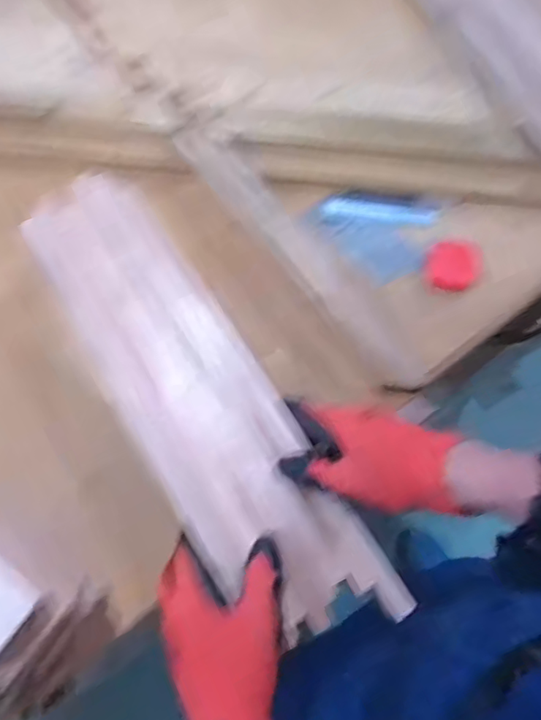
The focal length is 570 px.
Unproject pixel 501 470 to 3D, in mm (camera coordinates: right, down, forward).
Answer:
(151, 72, 372)

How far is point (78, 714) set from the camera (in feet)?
3.835

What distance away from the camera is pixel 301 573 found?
437 millimetres

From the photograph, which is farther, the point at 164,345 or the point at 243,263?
the point at 243,263

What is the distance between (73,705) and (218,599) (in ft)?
3.221

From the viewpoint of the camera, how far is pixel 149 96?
0.620 metres

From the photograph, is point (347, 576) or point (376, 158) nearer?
point (347, 576)

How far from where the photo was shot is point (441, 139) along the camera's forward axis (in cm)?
58.5

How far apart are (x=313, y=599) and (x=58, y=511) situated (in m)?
0.247

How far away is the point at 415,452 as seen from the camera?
0.410 meters

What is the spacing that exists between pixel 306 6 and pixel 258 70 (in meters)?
0.095

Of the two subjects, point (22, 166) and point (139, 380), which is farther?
point (22, 166)

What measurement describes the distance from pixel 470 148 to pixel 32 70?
49.6 cm

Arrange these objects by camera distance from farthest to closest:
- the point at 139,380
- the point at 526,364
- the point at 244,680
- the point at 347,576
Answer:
the point at 526,364 → the point at 139,380 → the point at 347,576 → the point at 244,680

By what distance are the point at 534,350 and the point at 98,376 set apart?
1.160 meters

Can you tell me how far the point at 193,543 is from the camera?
45.0 centimetres

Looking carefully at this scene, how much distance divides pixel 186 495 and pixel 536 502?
259 millimetres

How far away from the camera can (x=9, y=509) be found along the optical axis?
1.692 ft

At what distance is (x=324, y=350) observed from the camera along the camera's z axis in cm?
53.9

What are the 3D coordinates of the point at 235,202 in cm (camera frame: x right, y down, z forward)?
(-3.5, -15.8, 57.3)

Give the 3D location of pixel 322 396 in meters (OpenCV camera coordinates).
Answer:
(0.049, 0.035, 0.540)

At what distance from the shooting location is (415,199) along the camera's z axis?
0.608m

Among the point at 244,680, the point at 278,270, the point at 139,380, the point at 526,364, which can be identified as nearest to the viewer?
the point at 244,680
